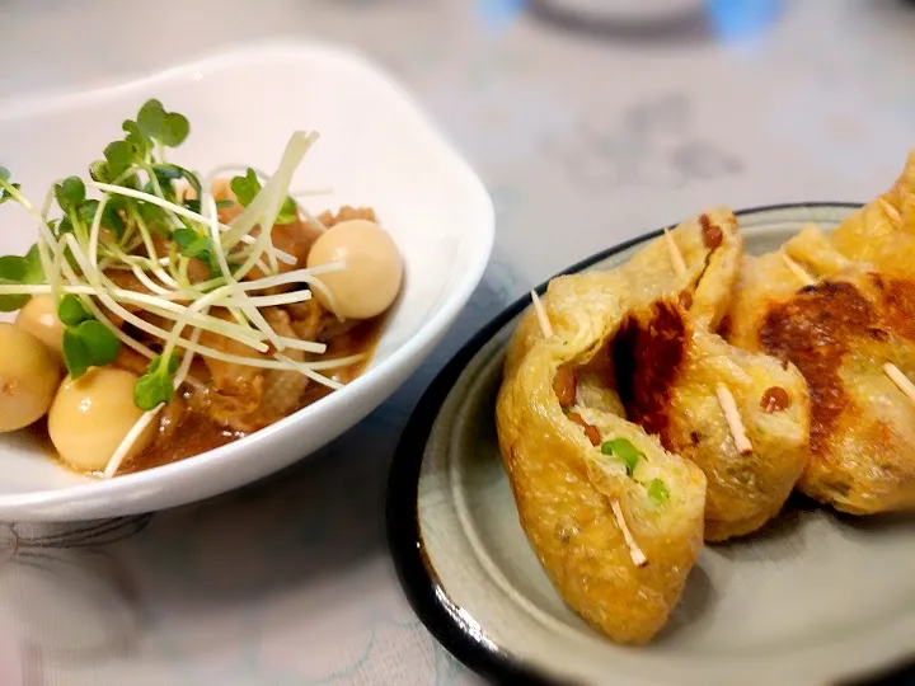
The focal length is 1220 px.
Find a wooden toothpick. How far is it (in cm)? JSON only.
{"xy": [613, 502], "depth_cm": 23.5}
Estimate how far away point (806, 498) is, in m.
0.261
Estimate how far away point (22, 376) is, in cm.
25.6
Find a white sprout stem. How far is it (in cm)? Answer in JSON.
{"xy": [163, 333], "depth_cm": 26.2}
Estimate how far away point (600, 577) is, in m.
0.237
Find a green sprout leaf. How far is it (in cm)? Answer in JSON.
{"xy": [253, 188], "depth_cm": 28.7}
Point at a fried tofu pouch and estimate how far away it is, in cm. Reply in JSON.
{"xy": [595, 477], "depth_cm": 23.6}
